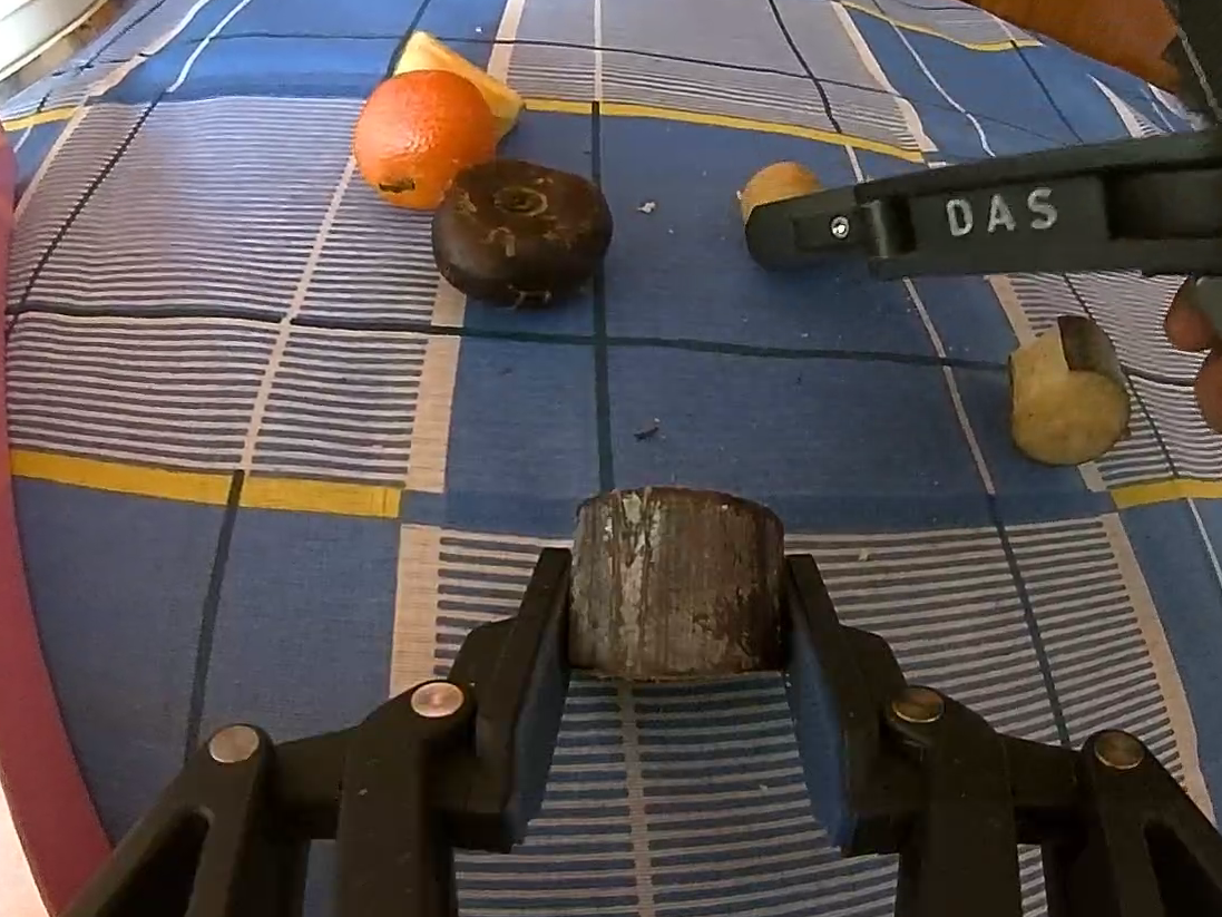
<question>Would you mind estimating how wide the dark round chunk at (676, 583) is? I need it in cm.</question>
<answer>3.3 cm.</answer>
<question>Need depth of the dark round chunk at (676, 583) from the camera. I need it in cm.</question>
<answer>9.4 cm.</answer>
